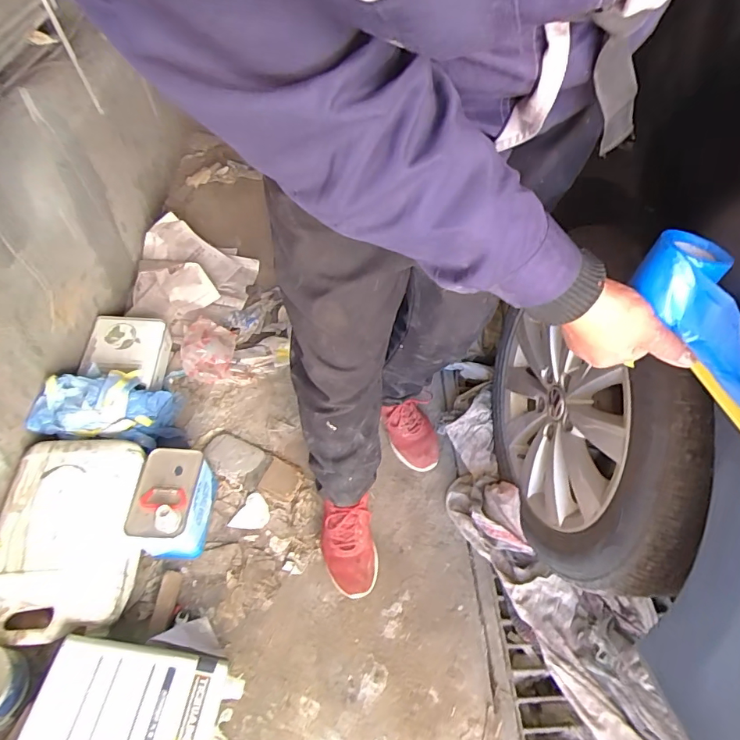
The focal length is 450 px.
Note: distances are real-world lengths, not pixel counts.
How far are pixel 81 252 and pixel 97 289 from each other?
0.346 ft

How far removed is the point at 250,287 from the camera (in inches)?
53.25

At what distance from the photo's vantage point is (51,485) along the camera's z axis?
2.673 feet

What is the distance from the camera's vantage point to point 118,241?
3.939ft

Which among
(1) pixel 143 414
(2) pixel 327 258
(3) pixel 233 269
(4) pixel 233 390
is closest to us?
(2) pixel 327 258

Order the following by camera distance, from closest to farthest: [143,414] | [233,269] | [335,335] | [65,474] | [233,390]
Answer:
[335,335] < [65,474] < [143,414] < [233,390] < [233,269]

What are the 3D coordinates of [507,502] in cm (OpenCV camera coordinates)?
(27.9, 26.8, 90.3)

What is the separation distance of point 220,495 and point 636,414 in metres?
0.826

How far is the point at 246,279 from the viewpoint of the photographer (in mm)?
1358

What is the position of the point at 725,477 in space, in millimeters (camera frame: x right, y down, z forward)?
(326, 98, 409)

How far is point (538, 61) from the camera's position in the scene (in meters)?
0.314

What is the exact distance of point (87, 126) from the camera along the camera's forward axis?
3.416ft

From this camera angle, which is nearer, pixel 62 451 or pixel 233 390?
pixel 62 451

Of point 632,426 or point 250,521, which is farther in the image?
point 250,521

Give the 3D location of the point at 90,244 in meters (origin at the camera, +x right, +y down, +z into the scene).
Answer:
(-0.663, -0.297, 1.057)

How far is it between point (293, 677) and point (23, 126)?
1.114 m

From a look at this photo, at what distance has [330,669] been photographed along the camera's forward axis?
2.711 ft

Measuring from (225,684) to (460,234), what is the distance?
0.789 metres

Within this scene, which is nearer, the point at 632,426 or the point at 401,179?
the point at 401,179

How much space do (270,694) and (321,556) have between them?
0.248 m

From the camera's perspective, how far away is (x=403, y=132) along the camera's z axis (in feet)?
0.925

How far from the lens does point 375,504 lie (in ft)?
3.350

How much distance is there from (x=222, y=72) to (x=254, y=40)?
2.6 centimetres
